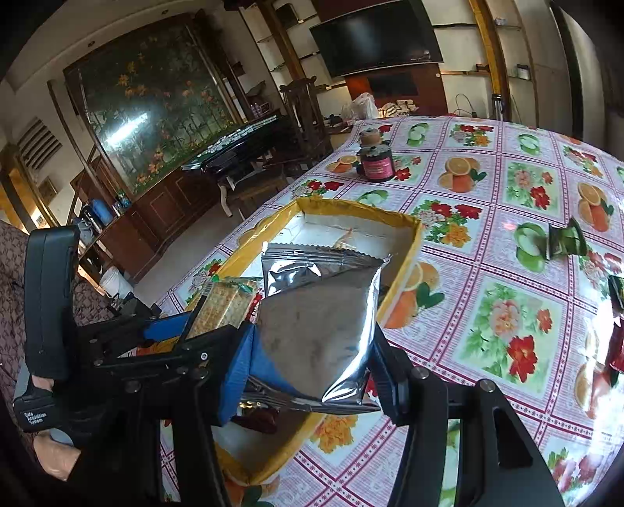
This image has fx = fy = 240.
Comparing the silver packet at 320,324 and the large flower painting at 156,112, the smaller distance from the camera belongs to the silver packet.
The straight-line distance between the silver packet at 320,324 and the large flower painting at 156,112 is 318.5 centimeters.
The spot at pixel 309,66 lies at roughly 207.0 centimeters from the camera.
The range from the camera to the spot at pixel 386,158 is 35.1 centimeters.
Looking through the camera, the spot at pixel 318,190 is about 42.4 centimeters away.
Measured from the camera, the farther of the spot at pixel 316,456 and the spot at pixel 341,310 is the spot at pixel 316,456.
